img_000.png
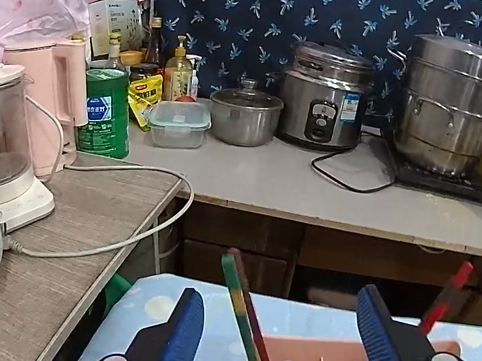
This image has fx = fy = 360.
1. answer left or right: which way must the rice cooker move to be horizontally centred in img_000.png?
left
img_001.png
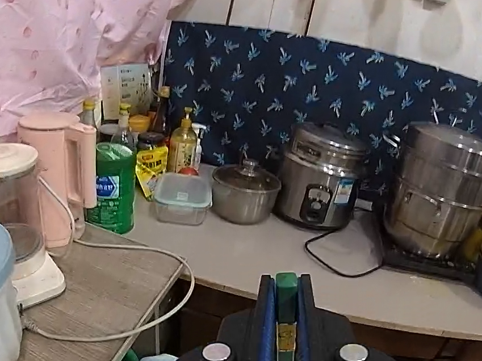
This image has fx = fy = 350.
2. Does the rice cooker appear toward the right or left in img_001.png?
right
